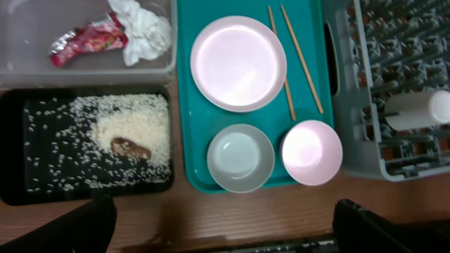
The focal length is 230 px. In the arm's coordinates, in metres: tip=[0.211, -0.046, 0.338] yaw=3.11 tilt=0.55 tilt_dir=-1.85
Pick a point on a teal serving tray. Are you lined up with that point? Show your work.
Teal serving tray: at (205, 119)
Spot straight below the gripper: (197, 157)
Error right in the picture ≈ 0.014 m
Error up in the picture ≈ 0.072 m
Picture right, in the arm's axes = (cos(yaw), sin(yaw)) = (cos(3.11), sin(3.11)) = (-1.000, 0.032)
Picture up, in the arm's axes = (-sin(yaw), cos(yaw)) = (-0.032, -1.000)
Move = error right * picture right + error up * picture up = 0.014 * (-1.000, 0.032) + 0.072 * (-0.032, -1.000) = (-0.016, -0.072) m
Goal = tip + move = (0.211, -0.046) + (-0.016, -0.072) = (0.195, -0.118) m
Length of the move = sqrt((-0.016)^2 + (-0.072)^2) = 0.074 m
Lined up (within 0.02 m)? 0.074 >= 0.02, so no
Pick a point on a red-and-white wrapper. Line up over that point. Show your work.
Red-and-white wrapper: at (100, 37)
Spot straight below the gripper: (197, 157)
Error right in the picture ≈ -0.174 m
Error up in the picture ≈ 0.209 m
Picture right, in the arm's axes = (cos(yaw), sin(yaw)) = (cos(3.11), sin(3.11)) = (-1.000, 0.032)
Picture up, in the arm's axes = (-sin(yaw), cos(yaw)) = (-0.032, -1.000)
Move = error right * picture right + error up * picture up = -0.174 * (-1.000, 0.032) + 0.209 * (-0.032, -1.000) = (0.167, -0.215) m
Goal = tip + move = (0.211, -0.046) + (0.167, -0.215) = (0.378, -0.261) m
Length of the move = sqrt(0.167^2 + (-0.215)^2) = 0.272 m
Lined up to begin with (within 0.02 m)? 0.272 >= 0.02, so no
